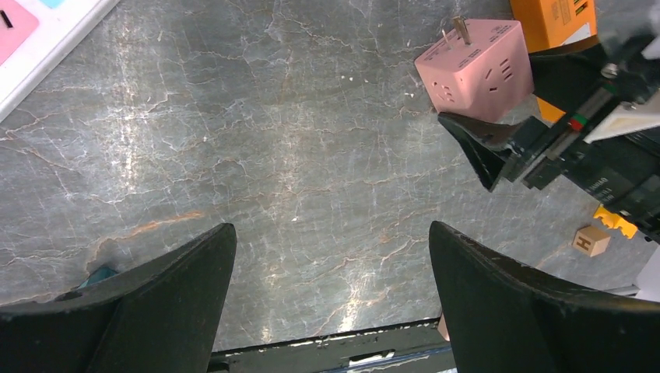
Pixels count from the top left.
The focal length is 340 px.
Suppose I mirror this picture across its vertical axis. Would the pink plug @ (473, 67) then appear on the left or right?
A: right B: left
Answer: B
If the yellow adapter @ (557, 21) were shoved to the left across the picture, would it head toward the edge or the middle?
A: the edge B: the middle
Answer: B
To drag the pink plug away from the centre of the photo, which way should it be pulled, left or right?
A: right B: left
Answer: A
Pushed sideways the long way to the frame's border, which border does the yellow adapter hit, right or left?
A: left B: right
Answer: A
